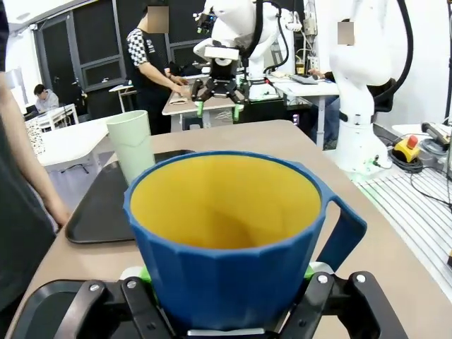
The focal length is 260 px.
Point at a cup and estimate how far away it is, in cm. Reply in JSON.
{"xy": [129, 132], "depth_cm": 45.6}
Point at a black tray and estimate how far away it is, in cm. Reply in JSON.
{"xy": [97, 222], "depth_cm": 42.9}
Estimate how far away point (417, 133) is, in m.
0.88
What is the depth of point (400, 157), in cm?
78.5
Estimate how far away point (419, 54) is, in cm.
195.9
